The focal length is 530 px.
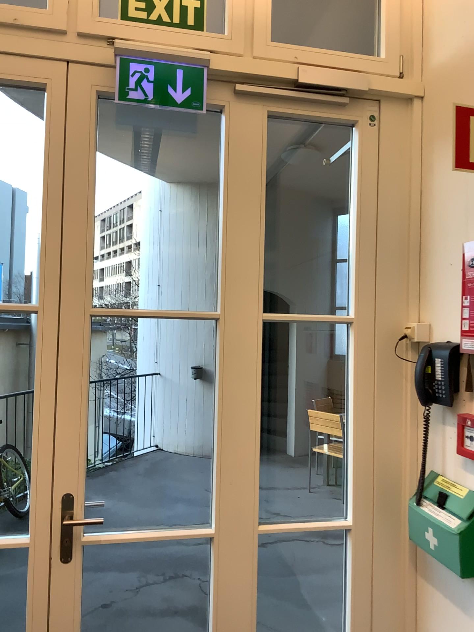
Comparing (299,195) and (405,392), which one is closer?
(405,392)

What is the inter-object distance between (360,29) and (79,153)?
168 centimetres

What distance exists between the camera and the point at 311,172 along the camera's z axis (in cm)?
341

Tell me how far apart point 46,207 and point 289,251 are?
2425 mm

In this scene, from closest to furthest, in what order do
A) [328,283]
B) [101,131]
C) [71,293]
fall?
1. [71,293]
2. [101,131]
3. [328,283]

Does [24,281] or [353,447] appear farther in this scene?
[24,281]

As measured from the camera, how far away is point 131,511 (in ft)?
12.9

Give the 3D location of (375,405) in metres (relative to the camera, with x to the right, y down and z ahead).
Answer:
(0.54, 0.37, 2.03)

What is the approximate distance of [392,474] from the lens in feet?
6.62

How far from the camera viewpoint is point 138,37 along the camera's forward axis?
1.85 metres

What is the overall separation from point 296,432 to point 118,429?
1289 millimetres

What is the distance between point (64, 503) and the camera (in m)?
1.76

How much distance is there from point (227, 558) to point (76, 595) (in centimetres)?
52

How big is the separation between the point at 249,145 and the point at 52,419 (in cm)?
120

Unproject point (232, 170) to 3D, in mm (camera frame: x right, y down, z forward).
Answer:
(-15, -516, 1954)

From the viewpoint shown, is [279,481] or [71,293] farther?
[279,481]

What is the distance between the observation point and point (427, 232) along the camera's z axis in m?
1.99

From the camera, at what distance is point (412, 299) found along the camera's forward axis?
2006 mm

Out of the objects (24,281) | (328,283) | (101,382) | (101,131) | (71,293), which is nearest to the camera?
(71,293)

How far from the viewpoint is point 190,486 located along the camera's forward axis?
4.29 m

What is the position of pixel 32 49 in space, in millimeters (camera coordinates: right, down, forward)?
(-691, -881, 1783)

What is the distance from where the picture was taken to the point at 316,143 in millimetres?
3342

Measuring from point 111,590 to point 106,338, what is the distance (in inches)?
65.0
